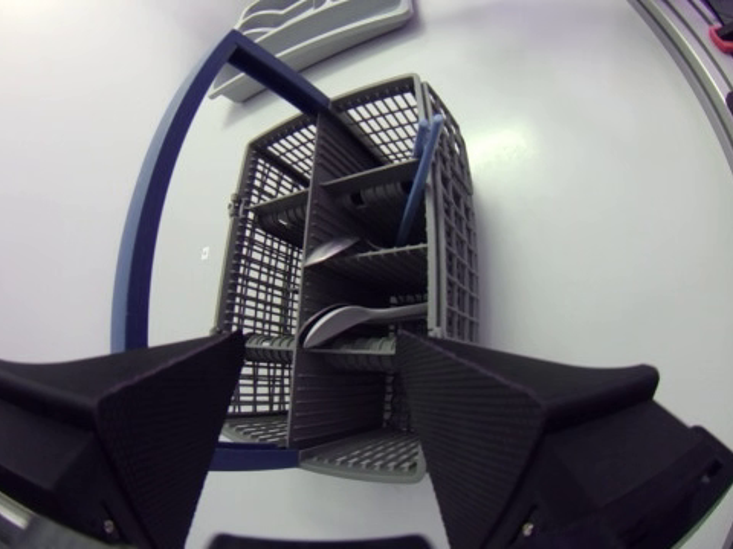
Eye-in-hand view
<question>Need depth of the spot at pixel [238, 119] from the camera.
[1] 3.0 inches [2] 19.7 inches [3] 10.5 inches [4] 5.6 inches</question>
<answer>[2]</answer>
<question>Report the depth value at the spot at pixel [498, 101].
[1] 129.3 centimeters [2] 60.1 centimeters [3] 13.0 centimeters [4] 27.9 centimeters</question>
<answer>[4]</answer>
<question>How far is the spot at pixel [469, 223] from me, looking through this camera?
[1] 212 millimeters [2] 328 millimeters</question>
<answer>[1]</answer>
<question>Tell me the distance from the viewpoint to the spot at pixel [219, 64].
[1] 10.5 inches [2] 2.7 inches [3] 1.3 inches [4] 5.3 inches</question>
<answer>[4]</answer>
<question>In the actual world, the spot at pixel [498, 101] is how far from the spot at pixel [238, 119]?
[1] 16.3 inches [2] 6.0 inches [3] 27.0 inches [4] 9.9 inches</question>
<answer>[1]</answer>
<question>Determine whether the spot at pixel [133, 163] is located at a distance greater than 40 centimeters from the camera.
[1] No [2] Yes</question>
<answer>[2]</answer>
